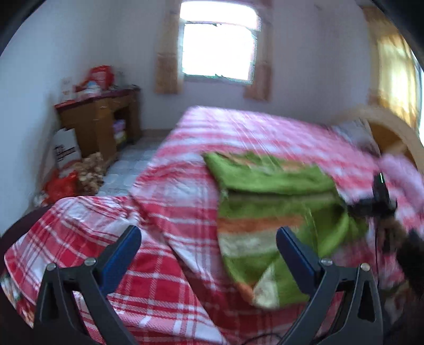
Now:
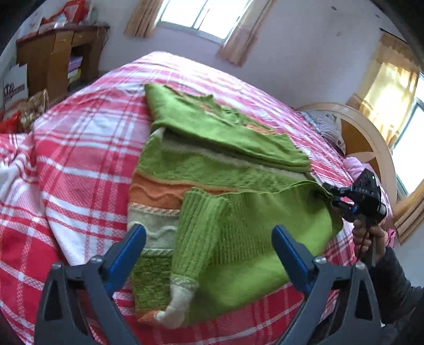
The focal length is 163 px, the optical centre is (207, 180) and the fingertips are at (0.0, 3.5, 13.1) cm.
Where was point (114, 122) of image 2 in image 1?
[193, 188]
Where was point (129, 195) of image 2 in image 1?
[217, 230]
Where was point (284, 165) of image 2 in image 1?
[313, 193]
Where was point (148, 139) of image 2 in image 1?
[219, 198]
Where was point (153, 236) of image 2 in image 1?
[232, 248]
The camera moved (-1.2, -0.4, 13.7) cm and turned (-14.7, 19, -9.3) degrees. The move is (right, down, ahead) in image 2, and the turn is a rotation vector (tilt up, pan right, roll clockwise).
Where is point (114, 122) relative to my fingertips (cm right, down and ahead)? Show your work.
In image 1: (193, 188)
Lens distortion: too large to triangulate
Depth ≈ 18.9 cm
Right of the camera ≈ -12.9 cm
Down from the camera ≈ -8.1 cm
Offset = (right, down, depth) − fingertips = (-12.9, -8.1, 18.9) − (0.0, 3.5, 13.1) = (-12.9, -11.6, 5.8) cm
Would closing now pinch that exact spot? no
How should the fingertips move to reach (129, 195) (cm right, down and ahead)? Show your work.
In image 1: (217, 230)
Lens distortion: too large to triangulate
Depth ≈ 13.5 cm
Right of the camera ≈ -7.0 cm
Down from the camera ≈ 1.4 cm
Offset = (right, down, depth) − fingertips = (-7.0, 1.4, 13.5) − (0.0, 3.5, 13.1) = (-7.0, -2.1, 0.4) cm
Would closing now pinch that exact spot? no
